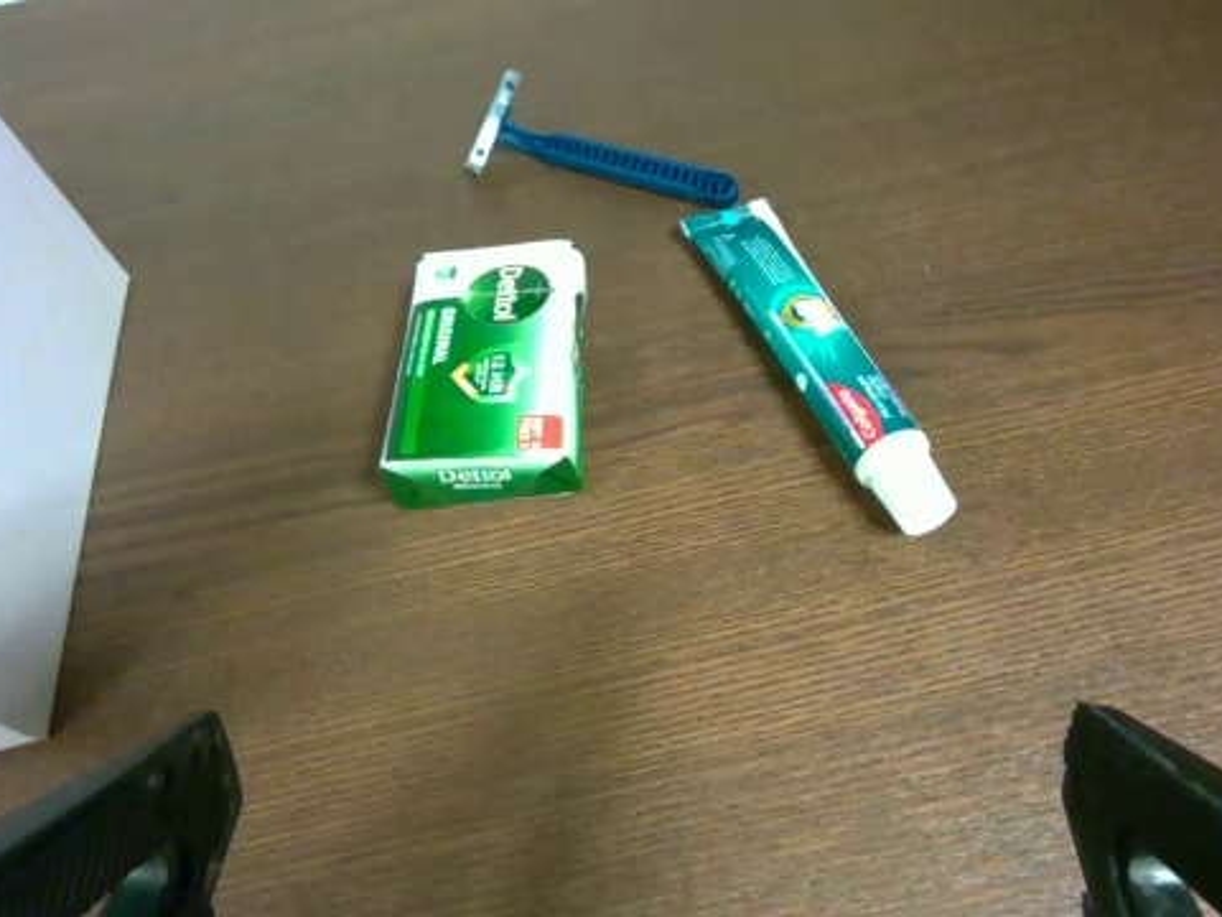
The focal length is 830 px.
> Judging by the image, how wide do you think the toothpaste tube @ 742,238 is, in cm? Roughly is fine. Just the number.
2
